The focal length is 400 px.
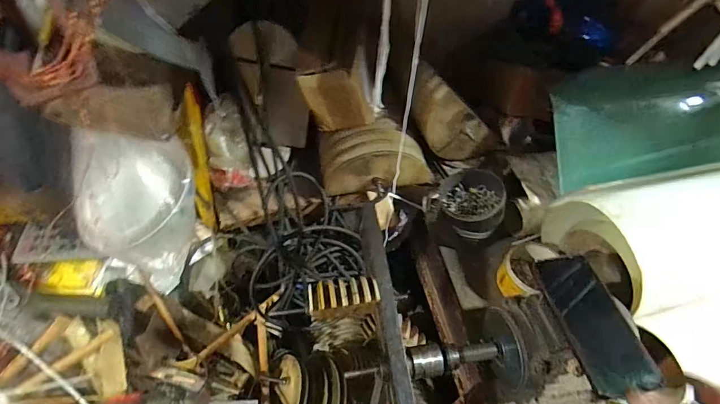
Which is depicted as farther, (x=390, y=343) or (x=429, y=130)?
(x=429, y=130)

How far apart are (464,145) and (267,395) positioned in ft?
2.01

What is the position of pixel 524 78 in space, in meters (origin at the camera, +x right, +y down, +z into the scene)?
(0.309, -0.233, 0.754)

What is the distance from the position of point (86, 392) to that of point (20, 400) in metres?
0.09

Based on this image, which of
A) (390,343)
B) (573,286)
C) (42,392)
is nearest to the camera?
(390,343)

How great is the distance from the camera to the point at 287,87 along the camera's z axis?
0.73 meters

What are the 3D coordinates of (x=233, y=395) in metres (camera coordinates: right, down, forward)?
(-0.226, 0.348, 0.718)

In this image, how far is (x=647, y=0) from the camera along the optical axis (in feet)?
2.99

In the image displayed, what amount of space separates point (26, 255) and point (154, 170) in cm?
42.3

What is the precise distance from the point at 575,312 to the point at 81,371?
0.94 meters

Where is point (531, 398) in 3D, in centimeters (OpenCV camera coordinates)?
(23.7, 27.2, 55.4)

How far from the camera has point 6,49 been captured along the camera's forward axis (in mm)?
332

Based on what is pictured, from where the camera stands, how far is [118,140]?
1.341 feet

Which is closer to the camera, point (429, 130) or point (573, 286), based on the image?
point (429, 130)

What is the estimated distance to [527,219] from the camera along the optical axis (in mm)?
725

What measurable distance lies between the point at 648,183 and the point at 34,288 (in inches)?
40.17

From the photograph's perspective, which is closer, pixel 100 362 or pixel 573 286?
pixel 100 362

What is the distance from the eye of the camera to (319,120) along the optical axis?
697 millimetres

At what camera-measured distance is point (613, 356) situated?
78.2cm

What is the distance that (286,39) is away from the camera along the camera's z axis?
686 mm

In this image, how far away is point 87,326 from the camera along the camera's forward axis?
685mm

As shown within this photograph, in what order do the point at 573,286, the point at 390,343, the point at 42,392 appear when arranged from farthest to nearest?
the point at 573,286 > the point at 42,392 > the point at 390,343

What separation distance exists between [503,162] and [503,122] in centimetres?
8.1
